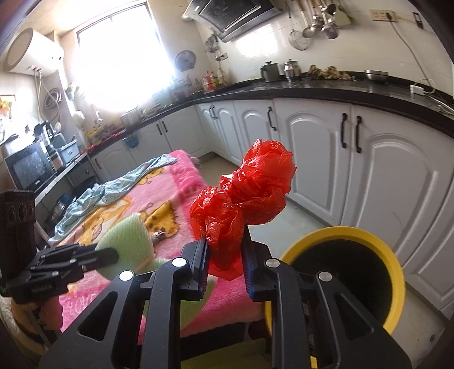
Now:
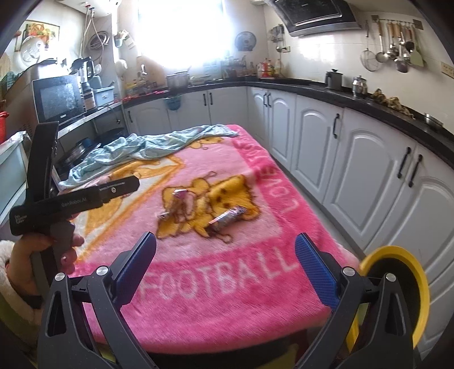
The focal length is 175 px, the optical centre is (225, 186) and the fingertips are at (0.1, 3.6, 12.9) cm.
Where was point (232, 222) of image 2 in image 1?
[157, 242]
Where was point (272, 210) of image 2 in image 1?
[188, 225]
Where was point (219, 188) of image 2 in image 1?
[151, 216]
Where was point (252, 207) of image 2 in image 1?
[174, 225]
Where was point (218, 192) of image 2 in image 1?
[150, 220]
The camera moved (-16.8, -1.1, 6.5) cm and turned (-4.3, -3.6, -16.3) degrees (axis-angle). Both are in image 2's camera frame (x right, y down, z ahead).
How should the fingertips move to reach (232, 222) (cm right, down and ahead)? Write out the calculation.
Same point in image 1: (157, 242)
Lens distortion: too large to triangulate
Depth ≈ 31.0 cm
Right of the camera = (x - centre x) * depth / focal length = (232 - 225) * 31.0 / 175 = 1.2 cm
Down from the camera = (y - centre y) * depth / focal length = (222 - 186) * 31.0 / 175 = 6.4 cm
Offset = (right, down, depth) - fingertips = (1.2, 6.4, 31.0) - (0.1, 3.6, 12.9) = (1.1, 2.8, 18.1) cm
Between the fingers? no
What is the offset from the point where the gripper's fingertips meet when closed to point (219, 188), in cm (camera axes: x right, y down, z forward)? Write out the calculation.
Same point in image 1: (151, 216)
Lens distortion: too large to triangulate
Depth ≈ 38.6 cm
Right of the camera = (x - centre x) * depth / focal length = (219 - 225) * 38.6 / 175 = -1.3 cm
Down from the camera = (y - centre y) * depth / focal length = (188 - 186) * 38.6 / 175 = 0.4 cm
Offset = (right, down, depth) - fingertips = (-1.3, 0.4, 38.6) - (0.1, 3.6, 12.9) = (-1.4, -3.2, 25.7) cm
Between the fingers? no
